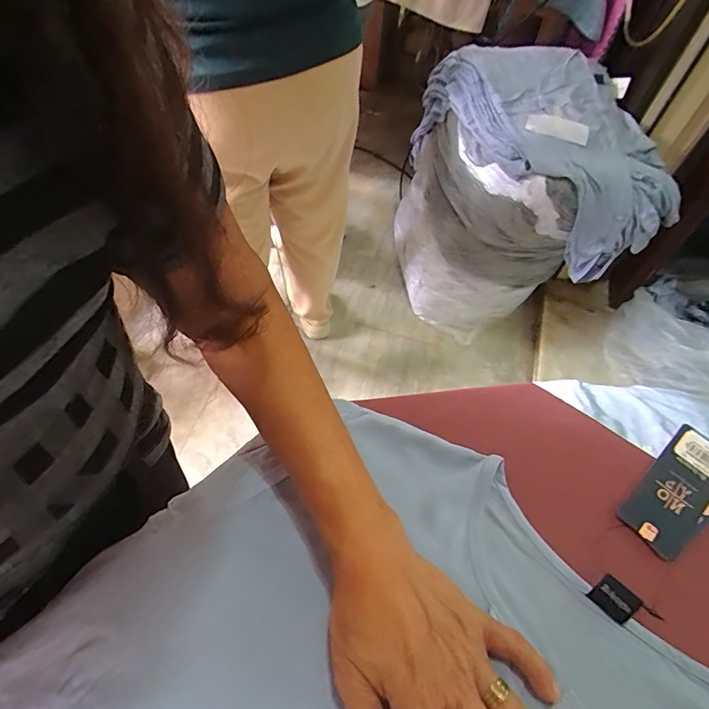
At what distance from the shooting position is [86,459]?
20.6 centimetres

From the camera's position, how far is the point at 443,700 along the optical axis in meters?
0.249

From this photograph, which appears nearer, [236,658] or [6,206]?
[6,206]

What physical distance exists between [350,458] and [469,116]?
1067 millimetres

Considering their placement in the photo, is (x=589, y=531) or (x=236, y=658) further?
(x=589, y=531)

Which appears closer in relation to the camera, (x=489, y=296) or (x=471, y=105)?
(x=471, y=105)

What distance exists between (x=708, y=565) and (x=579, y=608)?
106 millimetres

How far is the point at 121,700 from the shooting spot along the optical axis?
0.268 metres

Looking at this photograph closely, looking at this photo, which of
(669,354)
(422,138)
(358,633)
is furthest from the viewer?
(422,138)

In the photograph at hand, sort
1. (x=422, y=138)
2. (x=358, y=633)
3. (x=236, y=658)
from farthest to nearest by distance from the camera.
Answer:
(x=422, y=138)
(x=236, y=658)
(x=358, y=633)

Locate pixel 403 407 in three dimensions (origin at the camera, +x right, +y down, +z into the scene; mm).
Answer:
(42, 45, 391)

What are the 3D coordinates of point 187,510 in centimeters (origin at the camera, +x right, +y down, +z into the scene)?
(-12.4, 11.6, 34.0)

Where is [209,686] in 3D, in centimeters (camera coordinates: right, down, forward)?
(-8.8, 20.1, 27.8)

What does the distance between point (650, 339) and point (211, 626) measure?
1370mm

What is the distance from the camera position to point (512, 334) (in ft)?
4.797

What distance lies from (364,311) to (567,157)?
0.707m

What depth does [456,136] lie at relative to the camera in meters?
1.191

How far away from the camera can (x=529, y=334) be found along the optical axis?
1.465 metres

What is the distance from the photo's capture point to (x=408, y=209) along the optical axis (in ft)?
4.890

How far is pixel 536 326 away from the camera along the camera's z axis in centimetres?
147.2

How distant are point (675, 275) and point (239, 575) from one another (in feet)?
5.327

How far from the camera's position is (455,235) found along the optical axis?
1.272 m

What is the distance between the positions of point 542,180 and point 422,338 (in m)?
0.583
